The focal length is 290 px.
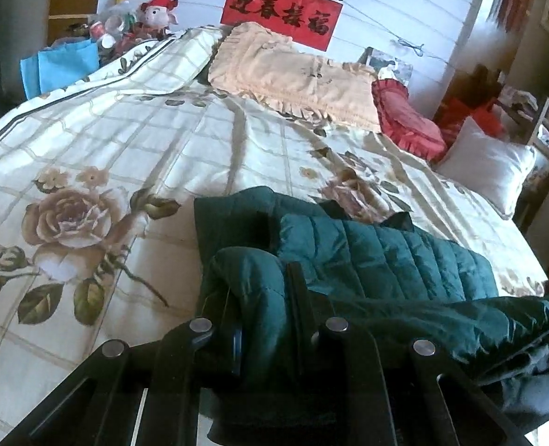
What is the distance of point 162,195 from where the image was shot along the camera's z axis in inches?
15.45

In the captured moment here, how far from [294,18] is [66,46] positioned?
0.903 metres

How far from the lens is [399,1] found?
0.878m

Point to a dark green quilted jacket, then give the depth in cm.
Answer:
[380, 257], 31.8 cm

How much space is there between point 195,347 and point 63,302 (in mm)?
263

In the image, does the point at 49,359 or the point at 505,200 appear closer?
the point at 49,359

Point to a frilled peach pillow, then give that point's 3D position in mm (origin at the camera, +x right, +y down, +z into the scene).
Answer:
(297, 79), at (82, -496, 911)

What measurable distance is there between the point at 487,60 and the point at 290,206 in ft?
4.717

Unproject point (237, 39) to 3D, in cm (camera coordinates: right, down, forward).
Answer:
(-13.2, -66.7, 89.1)

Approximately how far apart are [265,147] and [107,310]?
0.436 meters

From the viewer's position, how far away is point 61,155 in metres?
0.384

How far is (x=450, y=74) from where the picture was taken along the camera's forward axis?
1074 mm

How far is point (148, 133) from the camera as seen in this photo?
502 millimetres

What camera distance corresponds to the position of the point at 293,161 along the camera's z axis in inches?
22.41

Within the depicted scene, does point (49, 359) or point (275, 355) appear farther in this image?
point (49, 359)

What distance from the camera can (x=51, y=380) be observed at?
0.176 metres

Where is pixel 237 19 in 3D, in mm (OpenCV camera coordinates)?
(-152, -858, 987)

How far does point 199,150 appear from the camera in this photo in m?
0.506

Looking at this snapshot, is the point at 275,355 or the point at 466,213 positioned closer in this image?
the point at 275,355

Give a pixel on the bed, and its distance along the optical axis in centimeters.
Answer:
[35,158], 35.6 centimeters
